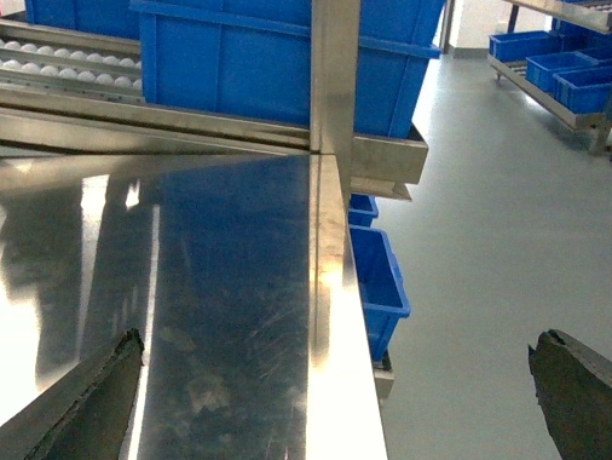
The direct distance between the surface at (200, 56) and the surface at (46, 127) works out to 10.2 in.
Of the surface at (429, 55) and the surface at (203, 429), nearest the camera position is the surface at (203, 429).
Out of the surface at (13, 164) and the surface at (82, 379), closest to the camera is the surface at (82, 379).
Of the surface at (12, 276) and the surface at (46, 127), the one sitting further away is the surface at (46, 127).
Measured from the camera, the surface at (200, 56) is 30.0 in away.
